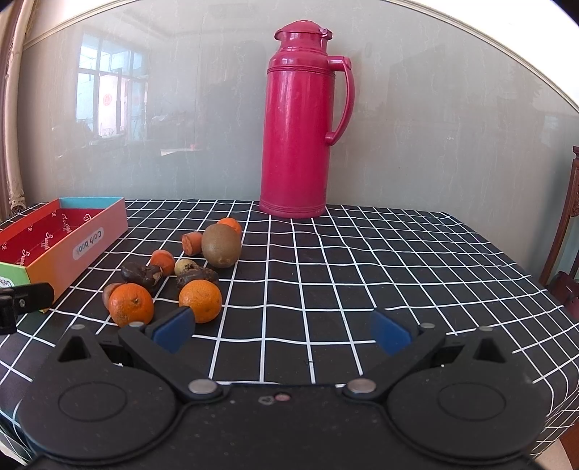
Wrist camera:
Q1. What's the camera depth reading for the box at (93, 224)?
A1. 29.2 cm

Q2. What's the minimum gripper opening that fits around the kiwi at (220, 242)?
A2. 4.7 cm

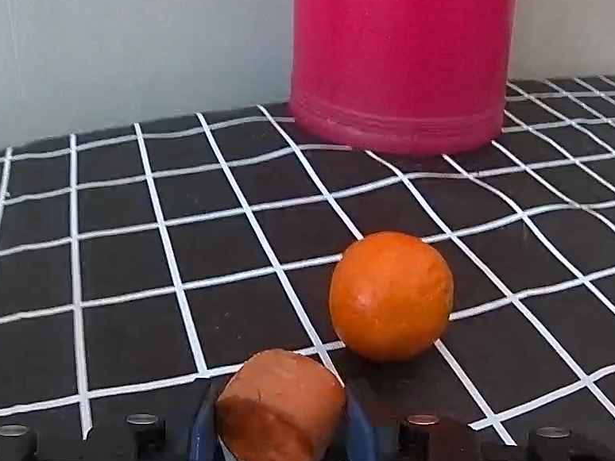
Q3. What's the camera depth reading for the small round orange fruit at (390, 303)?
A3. 16.7 cm

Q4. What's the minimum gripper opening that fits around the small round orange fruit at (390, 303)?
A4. 3.7 cm

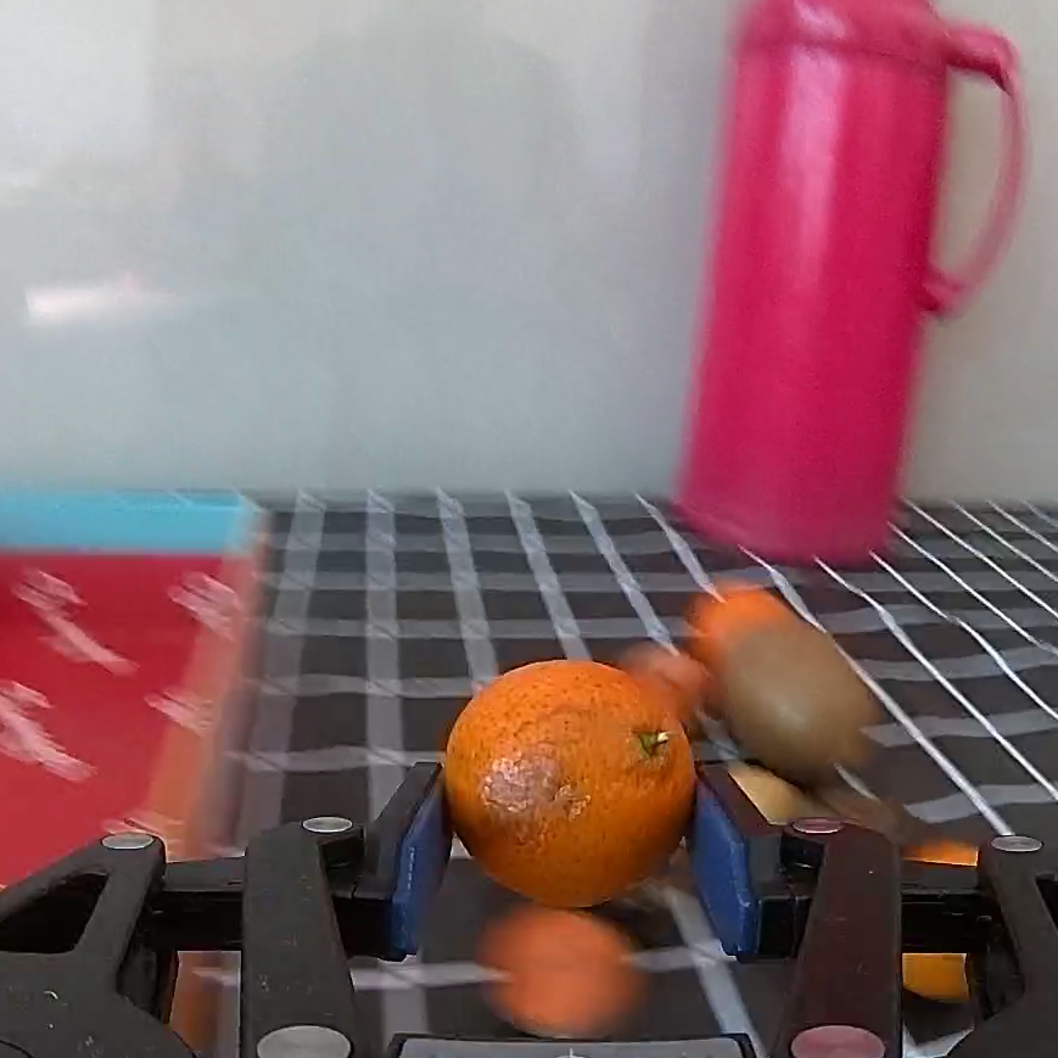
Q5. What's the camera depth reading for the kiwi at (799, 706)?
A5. 27.8 cm

